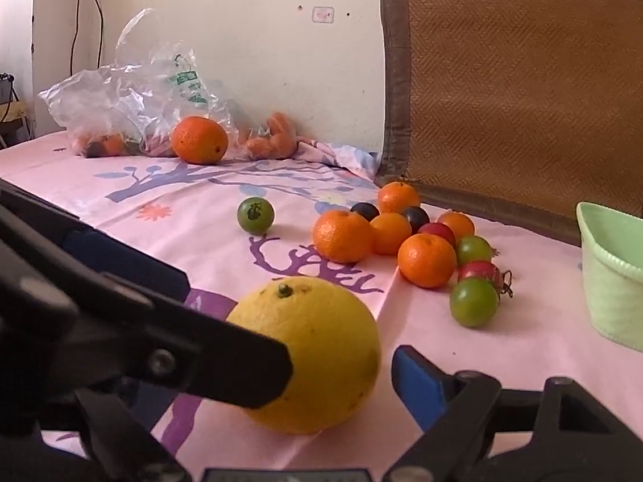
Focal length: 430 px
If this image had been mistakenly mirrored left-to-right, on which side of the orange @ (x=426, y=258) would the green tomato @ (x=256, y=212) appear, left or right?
Right.
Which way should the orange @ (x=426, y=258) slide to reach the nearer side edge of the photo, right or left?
Right.
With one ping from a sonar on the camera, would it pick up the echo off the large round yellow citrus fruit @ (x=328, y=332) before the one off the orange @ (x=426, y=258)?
Yes.
